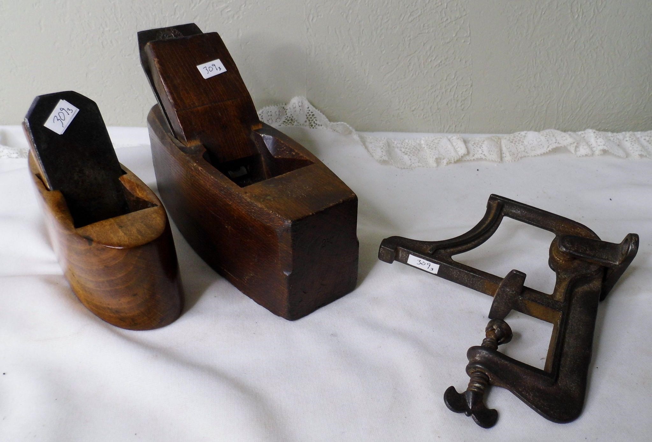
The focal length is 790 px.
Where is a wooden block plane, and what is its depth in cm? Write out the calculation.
Location: (245, 180)
Edges: (146, 31), (326, 302)
Size in pixels = √((326 - 146)² + (302 - 31)²) = 325 px
Physical size ≈ 20.0 cm
Distance from the camera = focal length · physical size / size in pixels = 790 · 20.0 / 325 = 48.6 cm
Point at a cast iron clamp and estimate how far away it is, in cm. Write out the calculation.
Location: (509, 294)
Edges: (501, 197), (554, 420)
Size in pixels = √((554 - 501)² + (420 - 197)²) = 229 px
Physical size ≈ 13.4 cm
Distance from the camera = focal length · physical size / size in pixels = 790 · 13.4 / 229 = 46.2 cm
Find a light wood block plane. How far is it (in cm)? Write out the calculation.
Location: (102, 216)
Edges: (43, 95), (154, 328)
Size in pixels = √((154 - 43)² + (328 - 95)²) = 258 px
Physical size ≈ 14.6 cm
Distance from the camera = focal length · physical size / size in pixels = 790 · 14.6 / 258 = 44.7 cm
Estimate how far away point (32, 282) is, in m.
0.481
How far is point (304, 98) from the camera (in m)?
0.621
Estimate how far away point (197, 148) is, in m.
0.485
